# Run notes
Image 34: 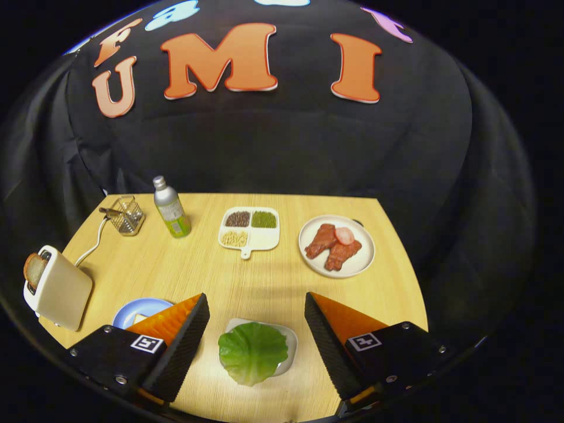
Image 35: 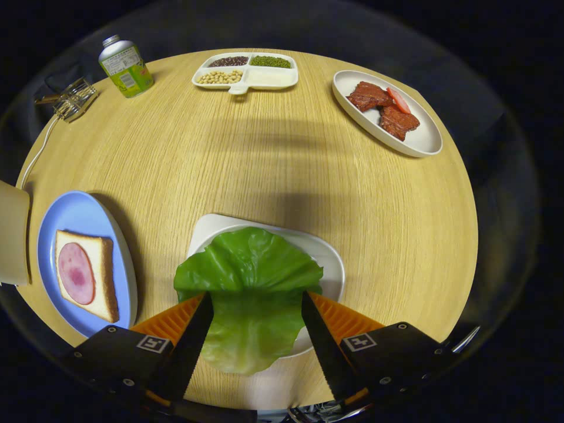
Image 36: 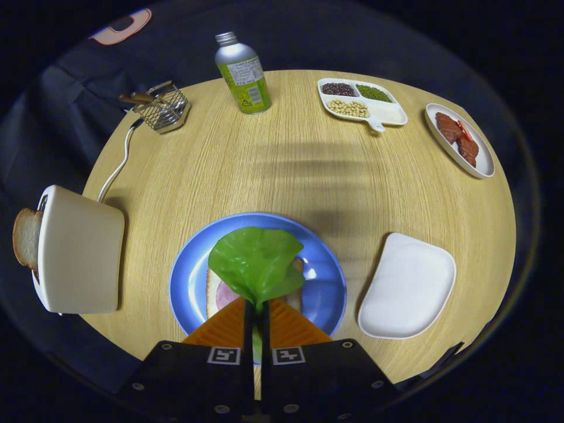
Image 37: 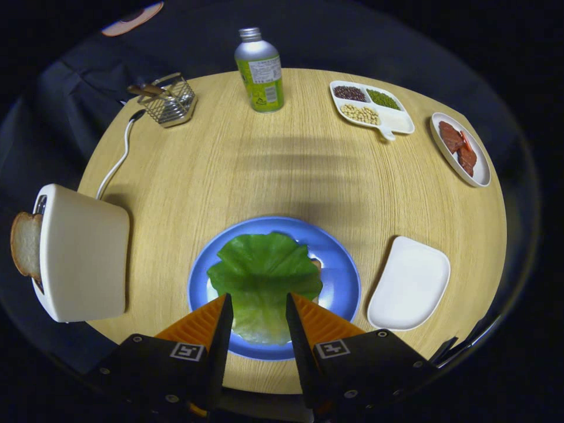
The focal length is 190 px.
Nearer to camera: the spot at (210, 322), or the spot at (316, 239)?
It's the spot at (210, 322).
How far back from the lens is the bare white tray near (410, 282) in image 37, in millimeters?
Close to 218 millimeters.
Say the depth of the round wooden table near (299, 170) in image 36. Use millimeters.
It's roughly 261 millimeters from the lens.
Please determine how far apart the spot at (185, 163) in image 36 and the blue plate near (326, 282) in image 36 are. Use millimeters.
~299 millimeters
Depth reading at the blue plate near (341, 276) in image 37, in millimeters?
Roughly 210 millimeters.
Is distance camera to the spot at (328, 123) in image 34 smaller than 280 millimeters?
no
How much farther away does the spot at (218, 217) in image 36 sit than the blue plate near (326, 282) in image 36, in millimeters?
Just about 58 millimeters.
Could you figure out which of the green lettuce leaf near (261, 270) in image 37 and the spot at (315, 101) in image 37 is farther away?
The spot at (315, 101) in image 37.
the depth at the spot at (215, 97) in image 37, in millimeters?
That's 333 millimeters.
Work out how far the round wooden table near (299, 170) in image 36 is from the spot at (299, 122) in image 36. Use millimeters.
Around 108 millimeters, point to point.
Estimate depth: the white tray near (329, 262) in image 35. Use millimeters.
That's 165 millimeters.
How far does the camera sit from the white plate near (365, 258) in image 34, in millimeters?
I'd estimate 432 millimeters.
